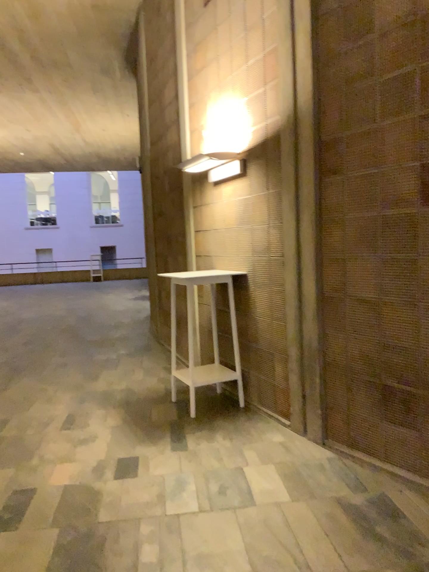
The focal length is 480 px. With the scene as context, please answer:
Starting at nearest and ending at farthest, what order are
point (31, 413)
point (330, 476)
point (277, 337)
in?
point (330, 476)
point (277, 337)
point (31, 413)

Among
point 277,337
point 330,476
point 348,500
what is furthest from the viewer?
point 277,337

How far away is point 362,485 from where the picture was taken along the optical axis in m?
2.73

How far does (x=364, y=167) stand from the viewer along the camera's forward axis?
282 cm

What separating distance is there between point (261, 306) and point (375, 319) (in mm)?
1117

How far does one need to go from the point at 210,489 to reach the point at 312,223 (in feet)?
5.88

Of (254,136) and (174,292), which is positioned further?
(174,292)

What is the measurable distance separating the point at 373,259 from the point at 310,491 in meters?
1.38

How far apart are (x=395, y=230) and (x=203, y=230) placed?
2.40 m

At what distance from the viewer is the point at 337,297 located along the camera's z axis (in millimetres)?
3094

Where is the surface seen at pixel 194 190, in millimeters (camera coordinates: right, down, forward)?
(-199, -931, 4938)

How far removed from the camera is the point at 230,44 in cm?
399

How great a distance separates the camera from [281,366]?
3.61 meters

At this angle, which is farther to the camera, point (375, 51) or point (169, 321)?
point (169, 321)

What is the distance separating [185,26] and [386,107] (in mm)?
2923

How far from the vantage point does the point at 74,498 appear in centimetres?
272

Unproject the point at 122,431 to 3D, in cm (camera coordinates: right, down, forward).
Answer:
(-69, 115, 363)

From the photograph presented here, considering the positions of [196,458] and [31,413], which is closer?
[196,458]

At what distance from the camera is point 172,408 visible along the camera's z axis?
4.03 metres

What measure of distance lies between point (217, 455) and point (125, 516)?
0.81 metres

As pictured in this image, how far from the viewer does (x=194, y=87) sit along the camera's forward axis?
470cm

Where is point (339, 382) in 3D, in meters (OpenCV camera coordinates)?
(0.83, 0.67, 3.14)

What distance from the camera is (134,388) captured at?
462 cm
